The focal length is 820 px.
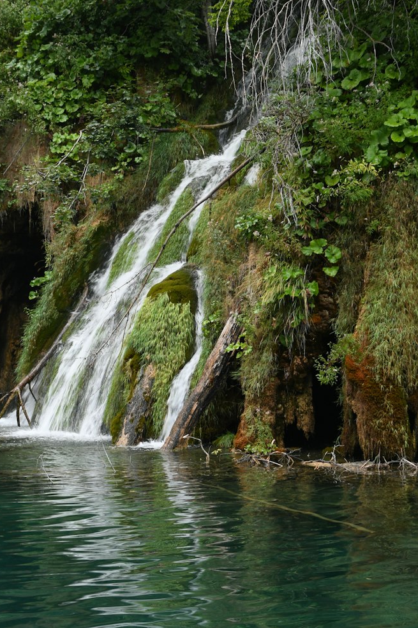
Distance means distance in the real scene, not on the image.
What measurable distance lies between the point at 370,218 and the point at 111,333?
3.86 metres

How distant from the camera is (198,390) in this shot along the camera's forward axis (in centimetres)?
906

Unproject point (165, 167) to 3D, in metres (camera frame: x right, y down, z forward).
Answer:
(-0.78, -2.63, 14.53)

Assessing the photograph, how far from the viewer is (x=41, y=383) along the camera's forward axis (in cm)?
1290

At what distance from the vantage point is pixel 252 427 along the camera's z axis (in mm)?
8657

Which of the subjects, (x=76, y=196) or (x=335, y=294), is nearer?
(x=335, y=294)

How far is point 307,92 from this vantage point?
9327 mm

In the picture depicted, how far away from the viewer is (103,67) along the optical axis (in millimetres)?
15623

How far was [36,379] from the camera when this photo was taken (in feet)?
43.9

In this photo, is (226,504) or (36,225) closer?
(226,504)

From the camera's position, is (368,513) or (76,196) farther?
(76,196)

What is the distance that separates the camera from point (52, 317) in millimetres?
13567

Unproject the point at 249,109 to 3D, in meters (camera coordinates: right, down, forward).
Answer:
(0.74, -3.72, 14.70)

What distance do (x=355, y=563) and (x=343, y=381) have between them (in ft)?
13.4

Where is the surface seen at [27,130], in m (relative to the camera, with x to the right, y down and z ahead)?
(-3.52, -3.57, 15.56)

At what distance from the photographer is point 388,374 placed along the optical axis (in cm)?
754

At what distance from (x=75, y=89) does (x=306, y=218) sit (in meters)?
8.32

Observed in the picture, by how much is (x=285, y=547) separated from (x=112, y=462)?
3.82m

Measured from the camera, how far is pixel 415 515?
540 centimetres

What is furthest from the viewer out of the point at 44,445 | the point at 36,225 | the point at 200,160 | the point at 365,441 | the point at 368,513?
the point at 36,225

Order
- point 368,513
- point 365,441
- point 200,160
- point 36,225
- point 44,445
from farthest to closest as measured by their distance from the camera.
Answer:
point 36,225 → point 200,160 → point 44,445 → point 365,441 → point 368,513

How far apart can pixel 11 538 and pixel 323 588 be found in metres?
1.98

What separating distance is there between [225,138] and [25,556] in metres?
11.5
